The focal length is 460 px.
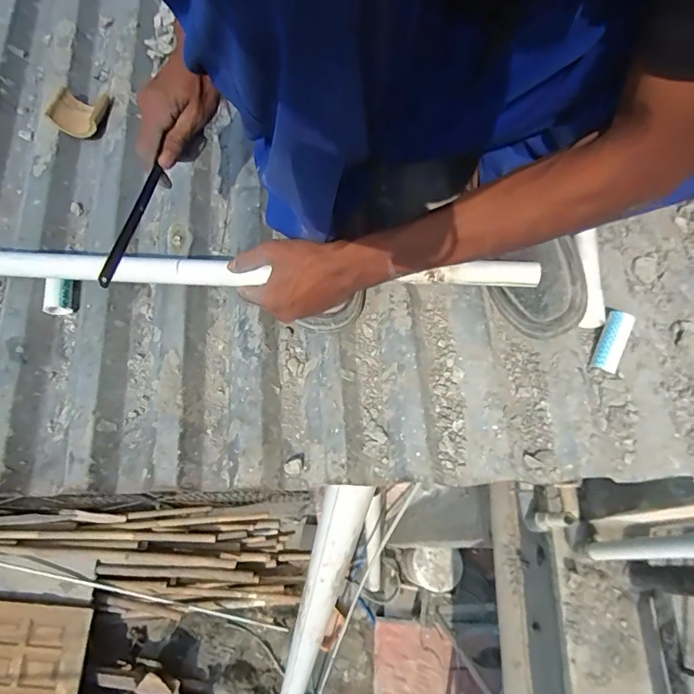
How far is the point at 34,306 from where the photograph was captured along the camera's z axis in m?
0.50

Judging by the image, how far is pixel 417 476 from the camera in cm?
45.8

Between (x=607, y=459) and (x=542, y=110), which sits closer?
(x=542, y=110)

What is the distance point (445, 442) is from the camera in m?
0.48

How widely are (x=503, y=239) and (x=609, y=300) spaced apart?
254mm

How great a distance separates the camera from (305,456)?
48.1cm

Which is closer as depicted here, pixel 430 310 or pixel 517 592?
pixel 430 310

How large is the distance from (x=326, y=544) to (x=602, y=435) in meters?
0.62

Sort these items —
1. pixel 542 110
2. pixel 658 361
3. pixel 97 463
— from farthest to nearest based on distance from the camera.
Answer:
pixel 658 361 > pixel 97 463 > pixel 542 110

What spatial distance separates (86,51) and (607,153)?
2.250ft

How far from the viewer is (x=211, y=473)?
1.547 ft

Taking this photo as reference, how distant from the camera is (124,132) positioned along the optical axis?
0.58 meters

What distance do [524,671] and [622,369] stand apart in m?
0.80

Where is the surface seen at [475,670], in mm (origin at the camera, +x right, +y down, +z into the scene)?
(642, 1620, 2312)

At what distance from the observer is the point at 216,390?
50.1 cm

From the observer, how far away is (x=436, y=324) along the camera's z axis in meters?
0.53

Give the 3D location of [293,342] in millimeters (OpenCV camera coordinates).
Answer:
(-60, -5, 518)

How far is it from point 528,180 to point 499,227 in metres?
0.04

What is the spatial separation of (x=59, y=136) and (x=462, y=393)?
1.920ft

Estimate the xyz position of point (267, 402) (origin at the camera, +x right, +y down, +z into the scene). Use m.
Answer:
(-0.083, 0.058, 0.483)

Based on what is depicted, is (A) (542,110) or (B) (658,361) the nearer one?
(A) (542,110)

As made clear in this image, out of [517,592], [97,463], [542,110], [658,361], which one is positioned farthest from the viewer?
[517,592]

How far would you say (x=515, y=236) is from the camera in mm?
339
